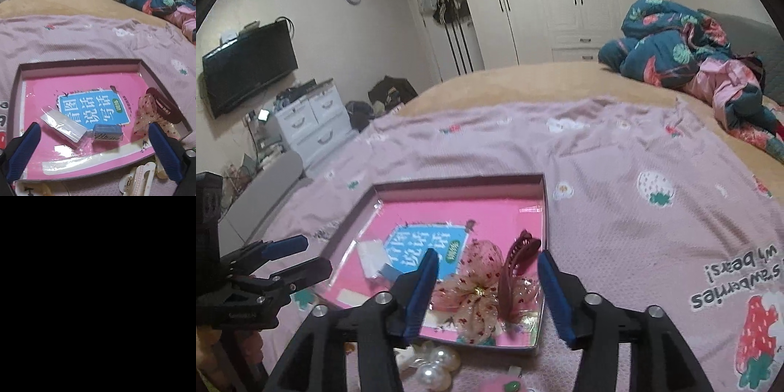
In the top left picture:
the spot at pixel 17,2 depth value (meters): 0.78
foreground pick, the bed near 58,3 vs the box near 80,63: box
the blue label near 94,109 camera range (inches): 10
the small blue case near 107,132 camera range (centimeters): 20
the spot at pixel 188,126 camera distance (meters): 0.23
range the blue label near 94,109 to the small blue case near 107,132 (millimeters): 71
